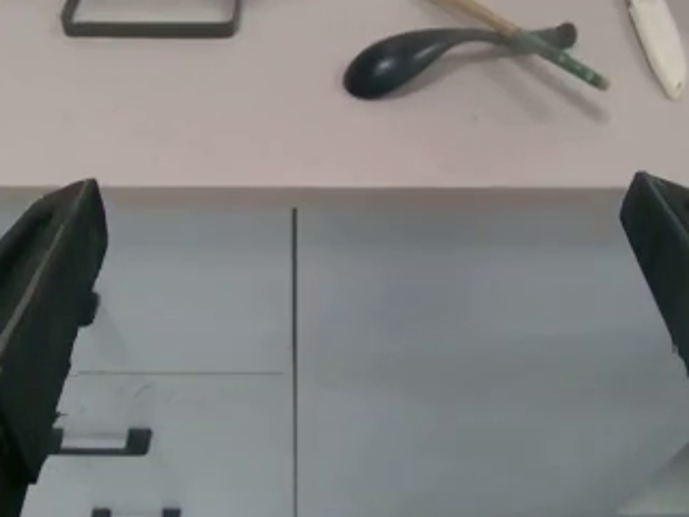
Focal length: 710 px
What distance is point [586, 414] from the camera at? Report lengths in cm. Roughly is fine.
68 cm from the camera.
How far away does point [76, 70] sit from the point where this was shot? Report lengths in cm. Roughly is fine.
Maybe 41 cm.
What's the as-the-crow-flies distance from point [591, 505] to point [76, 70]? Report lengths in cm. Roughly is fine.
It's about 80 cm.
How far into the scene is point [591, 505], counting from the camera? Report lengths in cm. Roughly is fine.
Around 90 cm.
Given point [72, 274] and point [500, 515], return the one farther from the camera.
That would be point [500, 515].
